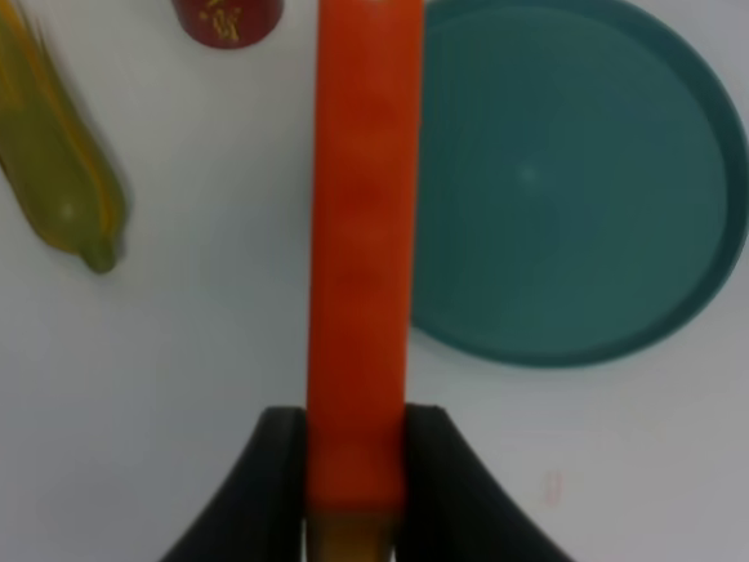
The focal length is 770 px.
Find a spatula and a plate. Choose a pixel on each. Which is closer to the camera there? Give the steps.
Spatula: pixel (366, 214), depth ≈ 10.4 cm
Plate: pixel (569, 190), depth ≈ 41.6 cm
Depths: 10.4 < 41.6
Answer: spatula
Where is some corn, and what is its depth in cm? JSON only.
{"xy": [41, 138], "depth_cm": 38.9}
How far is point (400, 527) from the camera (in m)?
0.11
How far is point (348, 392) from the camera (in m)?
0.11
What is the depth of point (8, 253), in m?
0.42
